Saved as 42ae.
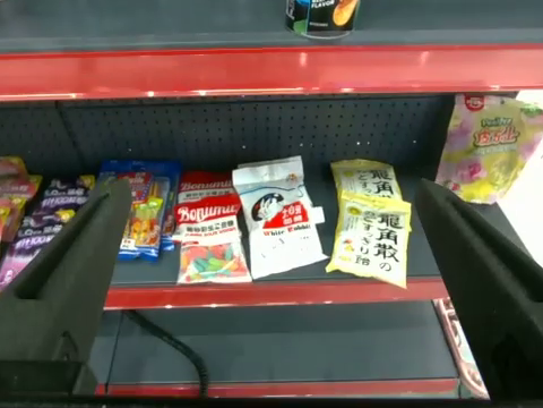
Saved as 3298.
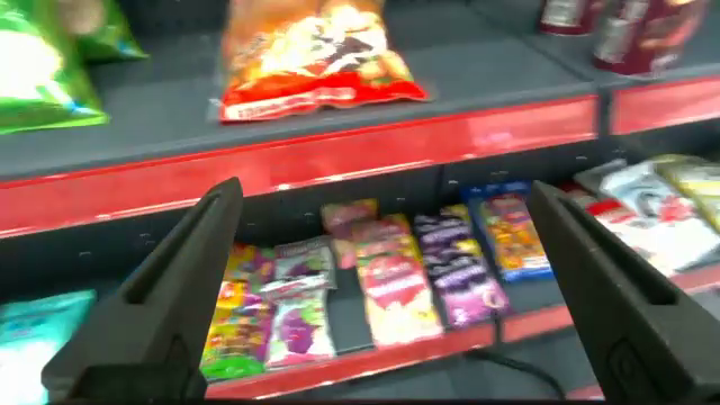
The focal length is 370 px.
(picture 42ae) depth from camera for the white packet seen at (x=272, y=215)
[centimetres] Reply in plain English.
The depth is 68.5 centimeters.
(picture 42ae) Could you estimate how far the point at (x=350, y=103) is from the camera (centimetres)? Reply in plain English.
Approximately 73.5 centimeters.
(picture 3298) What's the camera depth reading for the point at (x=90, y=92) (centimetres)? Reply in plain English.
32.3 centimeters.
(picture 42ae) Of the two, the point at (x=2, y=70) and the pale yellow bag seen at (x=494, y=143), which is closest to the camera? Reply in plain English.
Should be the point at (x=2, y=70).
